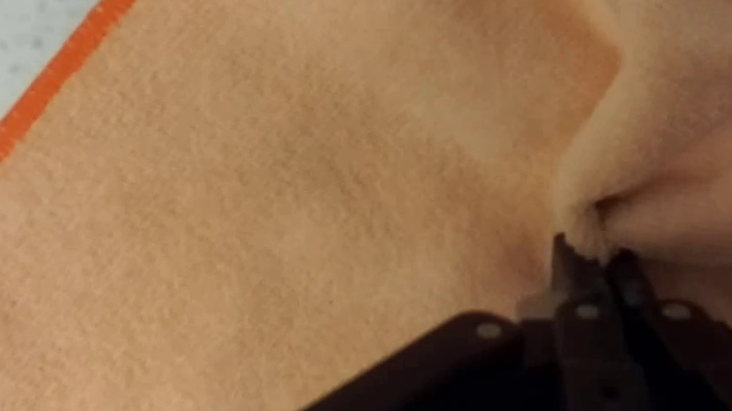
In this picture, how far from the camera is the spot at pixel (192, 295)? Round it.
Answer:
18 cm
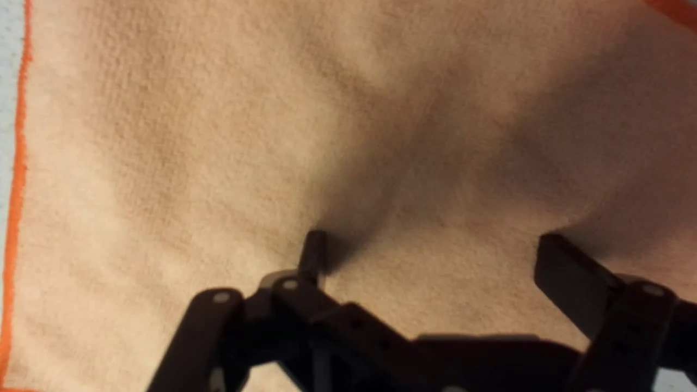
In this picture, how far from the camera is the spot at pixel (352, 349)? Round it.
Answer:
8 cm
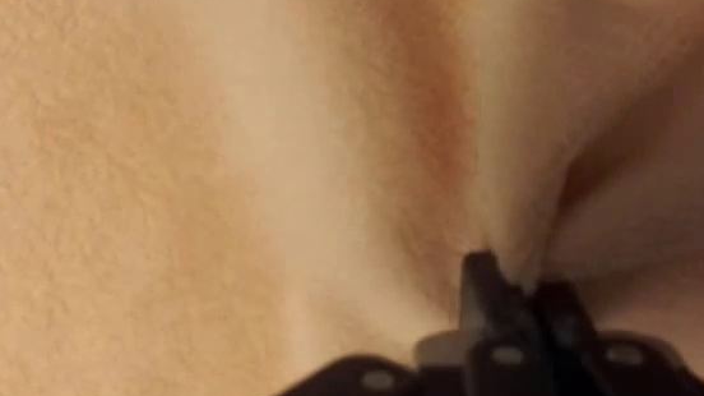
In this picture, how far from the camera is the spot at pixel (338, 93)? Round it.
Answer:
18 cm
